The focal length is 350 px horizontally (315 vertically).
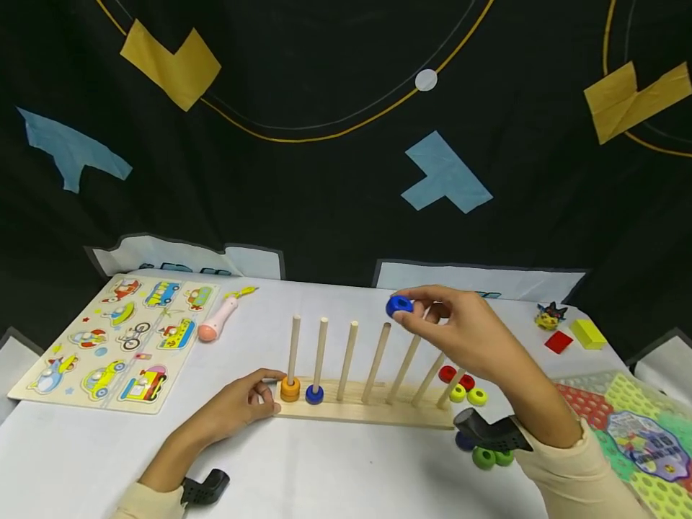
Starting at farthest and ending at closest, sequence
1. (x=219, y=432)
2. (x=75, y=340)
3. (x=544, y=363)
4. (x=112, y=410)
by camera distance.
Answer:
1. (x=544, y=363)
2. (x=75, y=340)
3. (x=112, y=410)
4. (x=219, y=432)

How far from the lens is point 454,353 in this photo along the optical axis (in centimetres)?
32.9

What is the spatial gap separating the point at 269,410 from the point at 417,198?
42.7cm

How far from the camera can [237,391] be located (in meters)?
0.471

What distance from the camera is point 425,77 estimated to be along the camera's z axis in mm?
454

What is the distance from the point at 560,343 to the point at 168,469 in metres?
0.678

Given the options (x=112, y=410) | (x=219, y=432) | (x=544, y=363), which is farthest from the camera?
(x=544, y=363)

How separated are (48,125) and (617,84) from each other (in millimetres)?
738

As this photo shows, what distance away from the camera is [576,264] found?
0.706m

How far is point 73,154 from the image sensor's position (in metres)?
0.495

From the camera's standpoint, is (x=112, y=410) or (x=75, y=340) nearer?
(x=112, y=410)

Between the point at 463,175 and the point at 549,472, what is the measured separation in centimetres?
41.7

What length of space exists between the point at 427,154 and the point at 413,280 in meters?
0.337

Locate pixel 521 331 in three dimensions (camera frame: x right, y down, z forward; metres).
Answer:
(0.347, 0.160, 0.717)

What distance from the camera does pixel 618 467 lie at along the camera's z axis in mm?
504

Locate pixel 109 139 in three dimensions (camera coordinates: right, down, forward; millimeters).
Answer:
(-341, -192, 487)

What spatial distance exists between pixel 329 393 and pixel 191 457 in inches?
8.37

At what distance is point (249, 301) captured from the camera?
68.4 cm

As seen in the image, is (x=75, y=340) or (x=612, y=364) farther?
(x=612, y=364)

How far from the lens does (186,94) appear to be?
1.571ft

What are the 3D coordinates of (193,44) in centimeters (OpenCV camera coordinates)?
(-20.2, -31.9, 45.5)

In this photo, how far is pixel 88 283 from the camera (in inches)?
24.80
